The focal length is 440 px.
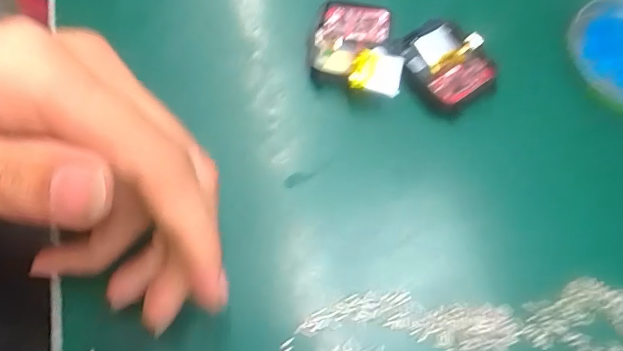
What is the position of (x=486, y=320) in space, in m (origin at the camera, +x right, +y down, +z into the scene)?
(0.068, 0.057, 0.173)

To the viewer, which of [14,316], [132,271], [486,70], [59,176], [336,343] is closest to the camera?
[59,176]

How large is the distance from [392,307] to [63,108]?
0.132 metres

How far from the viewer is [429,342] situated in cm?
17.0

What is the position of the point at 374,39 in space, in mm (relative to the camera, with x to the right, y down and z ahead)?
(30, -65, 211)

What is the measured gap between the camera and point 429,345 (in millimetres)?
169

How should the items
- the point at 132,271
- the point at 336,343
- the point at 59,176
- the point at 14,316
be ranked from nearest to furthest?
the point at 59,176 → the point at 132,271 → the point at 336,343 → the point at 14,316

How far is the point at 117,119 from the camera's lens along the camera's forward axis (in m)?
0.114

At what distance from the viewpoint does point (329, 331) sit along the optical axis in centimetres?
16.9

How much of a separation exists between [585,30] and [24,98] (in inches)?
9.87

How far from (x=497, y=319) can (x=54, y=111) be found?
16.7 centimetres

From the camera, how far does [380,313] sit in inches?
6.79

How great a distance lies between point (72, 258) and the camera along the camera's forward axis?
6.04 inches

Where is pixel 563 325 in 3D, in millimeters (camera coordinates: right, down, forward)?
(99, 59, 174)

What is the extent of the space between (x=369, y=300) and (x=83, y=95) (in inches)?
4.83

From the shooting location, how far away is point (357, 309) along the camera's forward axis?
0.565 feet

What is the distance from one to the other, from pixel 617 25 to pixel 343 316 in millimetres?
207

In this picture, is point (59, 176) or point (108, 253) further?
point (108, 253)

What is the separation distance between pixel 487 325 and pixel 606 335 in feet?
0.155

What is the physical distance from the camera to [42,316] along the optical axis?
0.235 metres

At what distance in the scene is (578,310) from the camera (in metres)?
0.176

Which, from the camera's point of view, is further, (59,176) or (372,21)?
(372,21)

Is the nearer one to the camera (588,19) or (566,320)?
(566,320)
